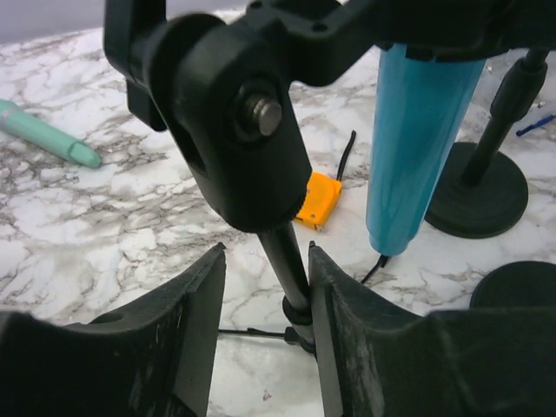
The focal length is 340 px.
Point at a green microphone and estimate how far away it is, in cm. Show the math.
Pixel: (16, 122)
Edge pixels: (42, 148), (52, 126)
Span in pixels = sqrt((52 - 42)^2 + (148 - 126)^2) = 24 px
Physical span: about 3.2 cm
Depth = focal length * physical span / span in pixels = 340 * 3.2 / 24 = 45.3 cm
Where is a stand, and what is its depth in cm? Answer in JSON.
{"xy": [479, 200], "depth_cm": 32.6}
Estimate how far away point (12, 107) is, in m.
0.485
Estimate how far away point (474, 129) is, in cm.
38.4
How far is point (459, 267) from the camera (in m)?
0.312
